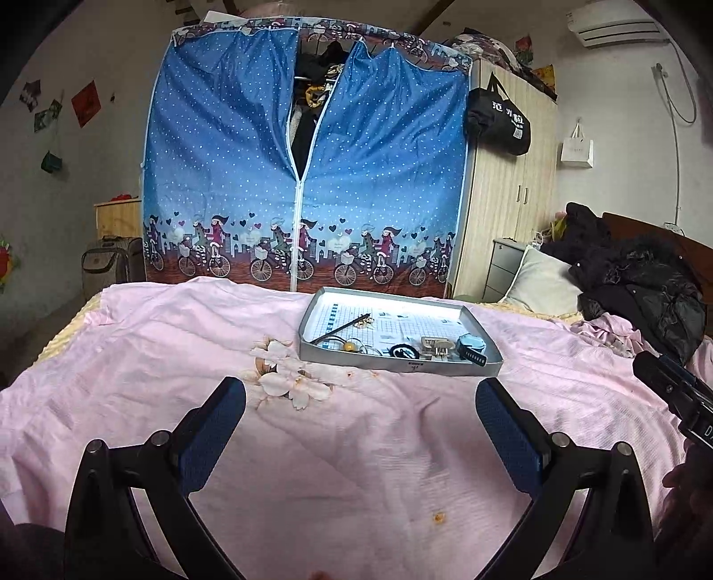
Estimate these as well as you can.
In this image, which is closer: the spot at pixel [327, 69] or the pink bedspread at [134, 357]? the pink bedspread at [134, 357]
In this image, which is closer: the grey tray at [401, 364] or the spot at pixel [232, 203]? the grey tray at [401, 364]
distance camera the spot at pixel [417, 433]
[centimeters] 30.1 cm
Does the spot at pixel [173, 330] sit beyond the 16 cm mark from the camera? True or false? true
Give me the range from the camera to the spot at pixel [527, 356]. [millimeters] 478 mm
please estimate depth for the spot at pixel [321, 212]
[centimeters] 107.9 cm
